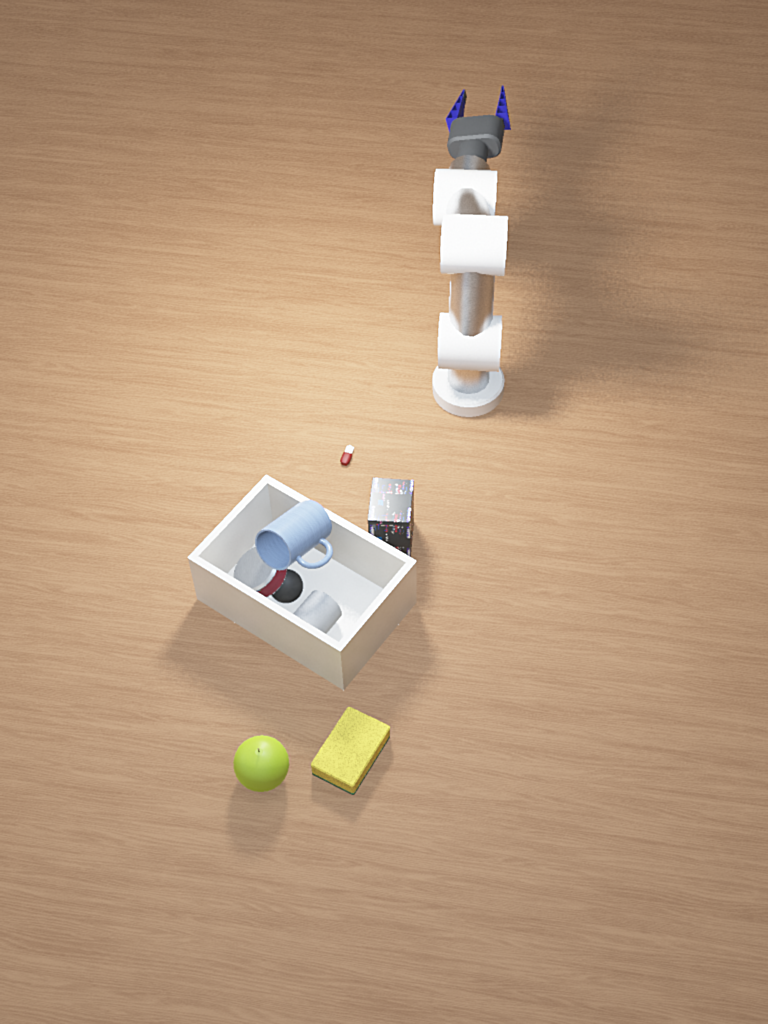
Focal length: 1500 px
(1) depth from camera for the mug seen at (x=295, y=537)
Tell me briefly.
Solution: Estimated at 234 cm.
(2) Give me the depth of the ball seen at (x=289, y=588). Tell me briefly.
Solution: 241 cm or so.
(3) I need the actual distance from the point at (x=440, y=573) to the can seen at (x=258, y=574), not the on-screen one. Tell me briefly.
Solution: Estimated: 31 cm.
